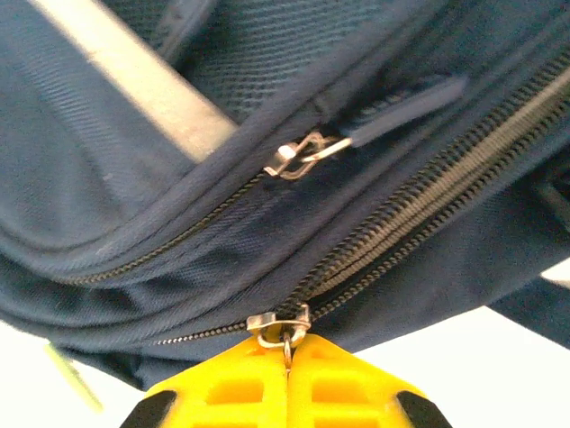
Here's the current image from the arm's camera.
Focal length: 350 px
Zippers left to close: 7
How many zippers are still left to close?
7 zippers
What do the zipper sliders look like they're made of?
Shiny metal
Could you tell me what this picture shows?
A close-up of a dark navy bag, with a yellow gripper at the bottom holding one of its zipper pulls.
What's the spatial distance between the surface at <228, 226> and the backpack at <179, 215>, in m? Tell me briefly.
About 0.011 m apart.
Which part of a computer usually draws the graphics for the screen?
The graphics processor (GPU)
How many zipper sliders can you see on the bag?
I can see two zipper sliders.
